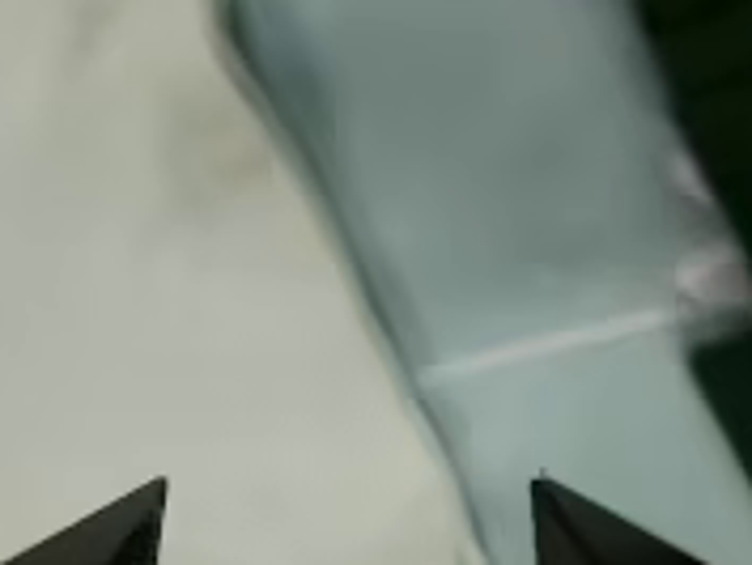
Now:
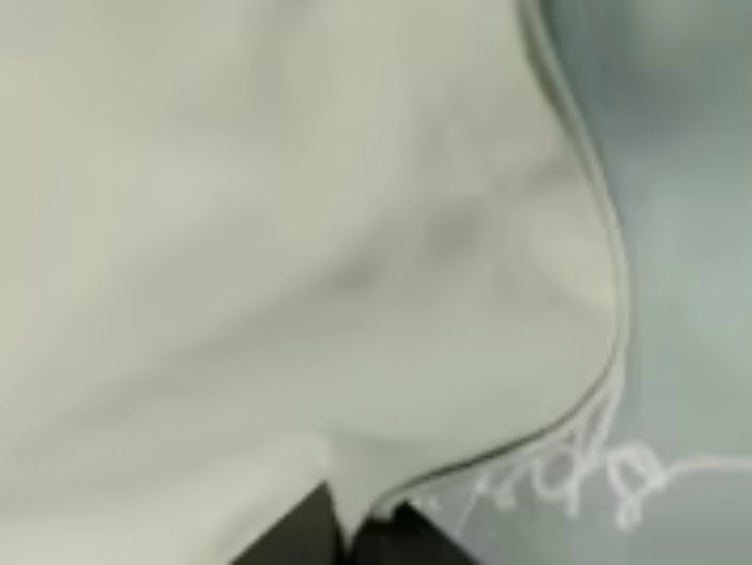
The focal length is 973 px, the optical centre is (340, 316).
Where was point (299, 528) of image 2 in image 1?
on the gripper
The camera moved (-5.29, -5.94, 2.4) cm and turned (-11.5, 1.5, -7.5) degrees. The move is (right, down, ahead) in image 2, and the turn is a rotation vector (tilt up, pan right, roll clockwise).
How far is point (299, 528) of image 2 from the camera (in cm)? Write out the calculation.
Match in image 1: it moves with the camera, so can't triangulate
Depth by eye ≈ 16.6 cm
